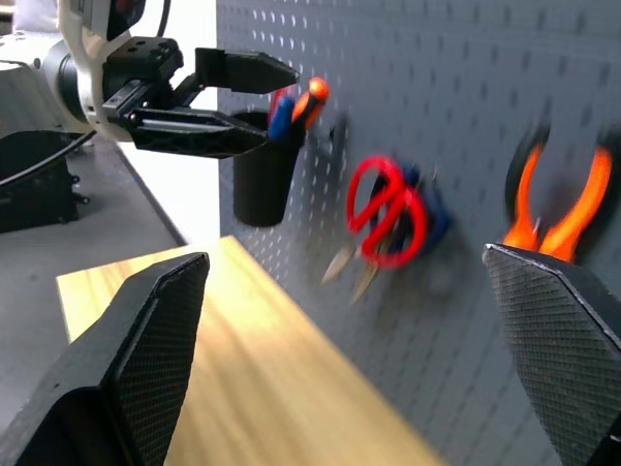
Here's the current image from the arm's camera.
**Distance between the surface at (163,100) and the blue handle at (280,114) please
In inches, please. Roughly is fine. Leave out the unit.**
5

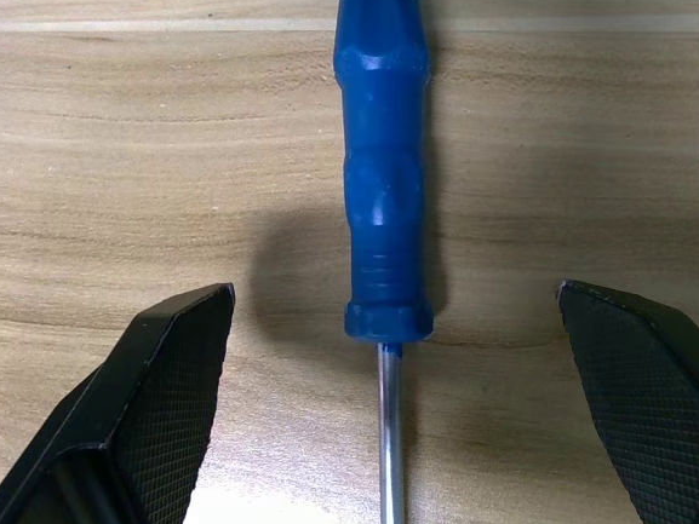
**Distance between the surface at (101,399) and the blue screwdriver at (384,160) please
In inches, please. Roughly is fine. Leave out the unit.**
3

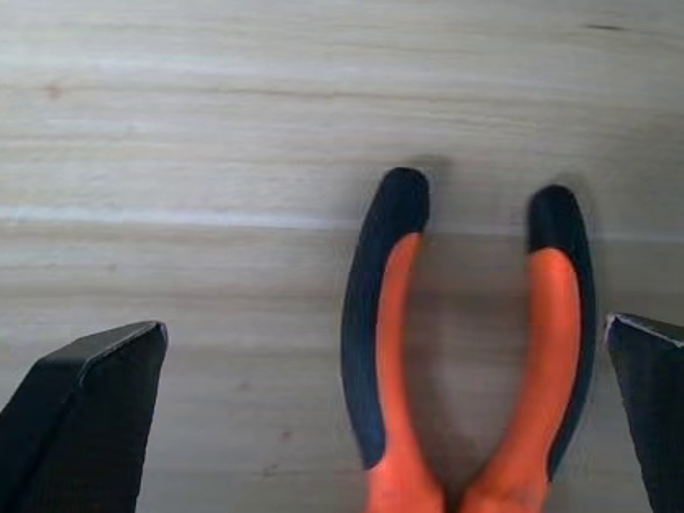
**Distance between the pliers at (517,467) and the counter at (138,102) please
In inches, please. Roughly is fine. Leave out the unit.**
5

